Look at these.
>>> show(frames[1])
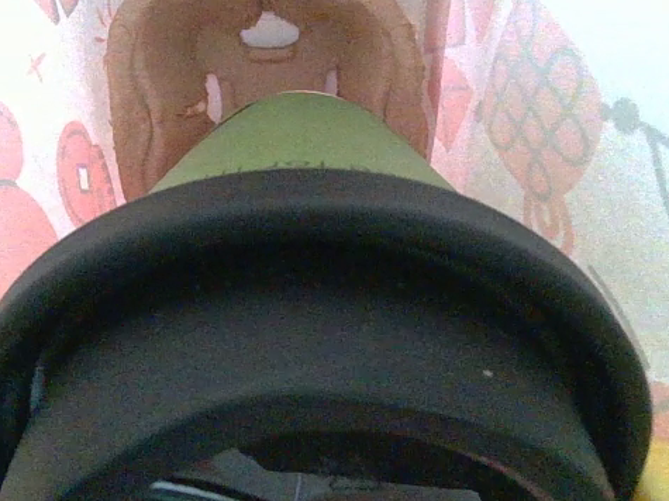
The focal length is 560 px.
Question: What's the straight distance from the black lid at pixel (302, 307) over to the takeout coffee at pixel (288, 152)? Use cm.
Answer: approx. 4.0cm

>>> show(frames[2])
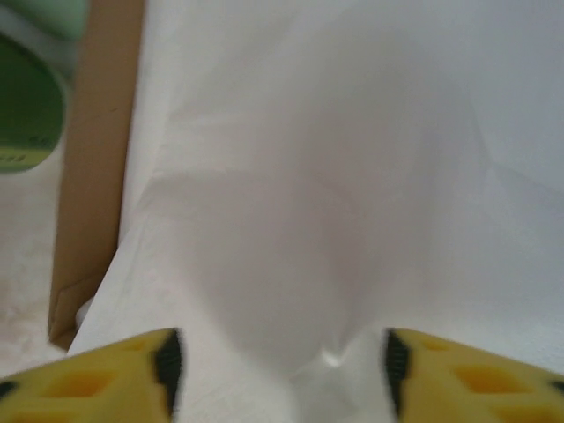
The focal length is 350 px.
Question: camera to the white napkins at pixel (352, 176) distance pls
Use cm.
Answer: approx. 17.8cm

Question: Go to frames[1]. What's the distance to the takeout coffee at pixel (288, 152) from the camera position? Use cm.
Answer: approx. 8.9cm

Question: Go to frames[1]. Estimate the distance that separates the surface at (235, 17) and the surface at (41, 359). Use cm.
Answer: approx. 15.3cm

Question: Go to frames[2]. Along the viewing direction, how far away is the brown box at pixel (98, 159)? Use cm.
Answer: approx. 15.0cm

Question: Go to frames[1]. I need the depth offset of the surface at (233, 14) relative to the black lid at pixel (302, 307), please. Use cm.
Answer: approx. 13.0cm

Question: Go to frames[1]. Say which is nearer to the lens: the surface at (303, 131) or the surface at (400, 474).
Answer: the surface at (400, 474)

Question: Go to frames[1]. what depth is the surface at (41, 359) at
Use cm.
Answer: approx. 6.4cm

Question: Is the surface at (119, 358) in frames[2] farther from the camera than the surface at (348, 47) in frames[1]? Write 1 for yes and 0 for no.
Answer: 0

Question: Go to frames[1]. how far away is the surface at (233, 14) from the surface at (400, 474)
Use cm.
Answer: approx. 16.3cm

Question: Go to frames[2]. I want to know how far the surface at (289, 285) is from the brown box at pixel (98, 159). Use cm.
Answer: approx. 10.8cm

